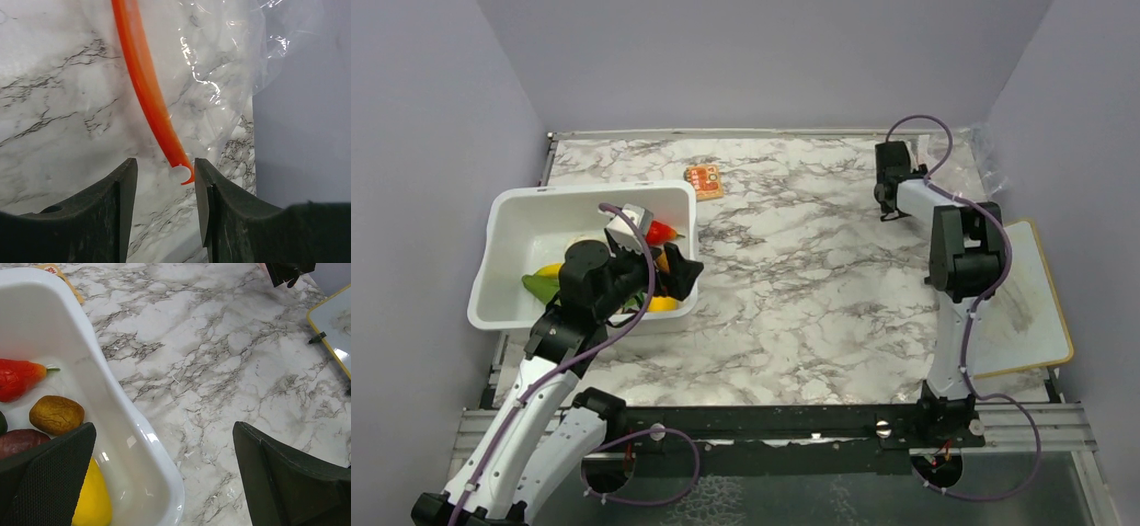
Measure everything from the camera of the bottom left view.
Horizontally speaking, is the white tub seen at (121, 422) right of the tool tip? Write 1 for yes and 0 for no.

0

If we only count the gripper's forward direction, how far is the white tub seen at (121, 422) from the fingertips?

About 6.3 cm.

